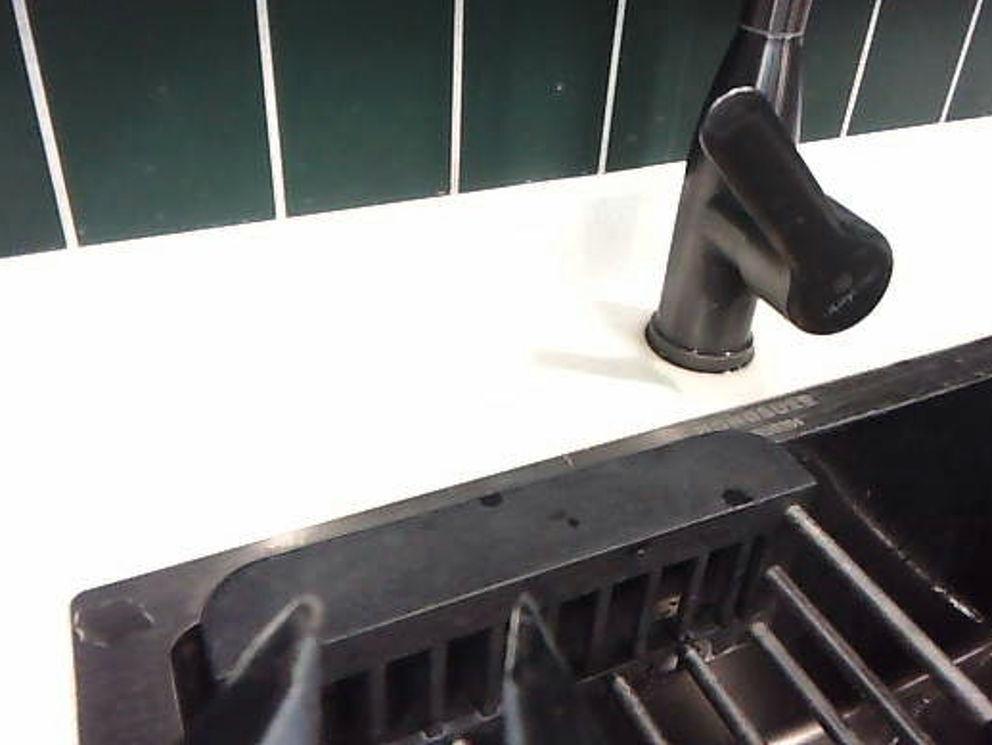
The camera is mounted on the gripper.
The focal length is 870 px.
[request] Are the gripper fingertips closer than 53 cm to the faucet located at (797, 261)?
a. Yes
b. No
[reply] a
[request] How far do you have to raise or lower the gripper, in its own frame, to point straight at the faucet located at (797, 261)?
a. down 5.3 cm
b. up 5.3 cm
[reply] a
